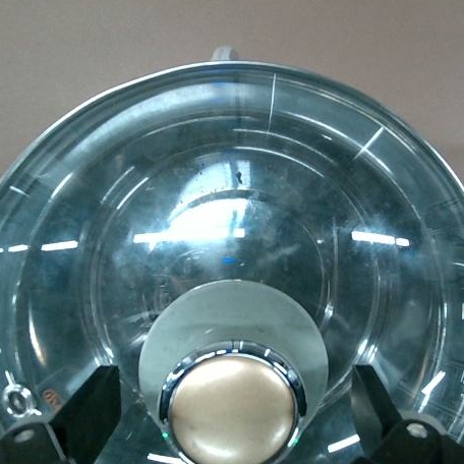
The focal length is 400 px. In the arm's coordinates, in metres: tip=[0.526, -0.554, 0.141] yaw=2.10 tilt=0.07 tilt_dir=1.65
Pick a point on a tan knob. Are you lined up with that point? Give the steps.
Tan knob: at (232, 408)
Going straight down, the gripper lands at: (236, 373)
Gap right in the image ≈ -0.001 m
Gap up in the image ≈ 0.011 m, ignoring height (the point only appears below the landing spot because of the viewpoint)
Image right, in the arm's axes = (cos(yaw), sin(yaw)) = (cos(2.10), sin(2.10)) = (-0.505, 0.863)
Image up, in the arm's axes = (-sin(yaw), cos(yaw)) = (-0.863, -0.505)
Move = gap right · image right + gap up · image up = -0.001 · (-0.505, 0.863) + 0.011 · (-0.863, -0.505) = (-0.009, -0.006) m
Target = tip + move = (0.526, -0.554) + (-0.009, -0.006) = (0.517, -0.560) m
Distance to move = √((-0.009)² + (-0.006)²) = 0.011 m
Lined up (within 0.02 m)? 0.011 < 0.02, so yes
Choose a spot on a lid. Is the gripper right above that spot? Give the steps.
Lid: at (200, 174)
Going straight down, the gripper lands at: (236, 373)
Gap right in the image ≈ -0.015 m
Gap up in the image ≈ 0.083 m
Image right, in the arm's axes = (cos(yaw), sin(yaw)) = (cos(2.10), sin(2.10)) = (-0.505, 0.863)
Image up, in the arm's axes = (-sin(yaw), cos(yaw)) = (-0.863, -0.505)
Move = gap right · image right + gap up · image up = -0.015 · (-0.505, 0.863) + 0.083 · (-0.863, -0.505) = (-0.064, -0.055) m
Target = tip + move = (0.526, -0.554) + (-0.064, -0.055) = (0.462, -0.609) m
Distance to move = √((-0.064)² + (-0.055)²) = 0.084 m
Lined up (within 0.02 m)? 0.084 ≥ 0.02, so no
